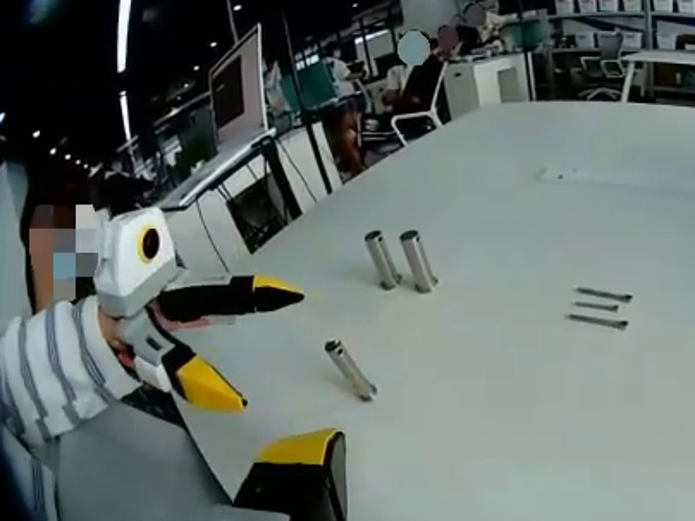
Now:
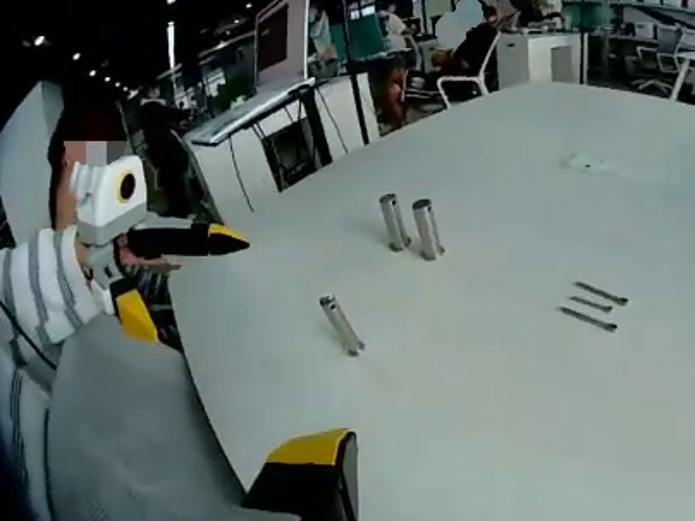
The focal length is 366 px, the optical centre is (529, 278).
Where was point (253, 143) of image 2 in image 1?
[220, 206]
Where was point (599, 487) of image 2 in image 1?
[647, 480]
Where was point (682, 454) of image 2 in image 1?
out of view
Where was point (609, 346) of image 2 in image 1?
[620, 345]
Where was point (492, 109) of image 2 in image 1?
[456, 136]
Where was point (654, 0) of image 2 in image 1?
[591, 9]
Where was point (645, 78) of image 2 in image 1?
[593, 87]
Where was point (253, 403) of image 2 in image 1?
hidden
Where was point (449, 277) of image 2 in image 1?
[448, 305]
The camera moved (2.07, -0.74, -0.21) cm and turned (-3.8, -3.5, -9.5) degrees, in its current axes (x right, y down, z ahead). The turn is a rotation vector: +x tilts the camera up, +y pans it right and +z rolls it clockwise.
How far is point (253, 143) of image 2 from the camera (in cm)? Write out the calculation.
Same point in image 1: (220, 206)
Lens distortion: too large to triangulate
Depth ≈ 141.2 cm
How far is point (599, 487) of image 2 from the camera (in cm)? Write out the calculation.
Same point in image 1: (647, 480)
Lens distortion: too large to triangulate
Depth ≈ 20.3 cm
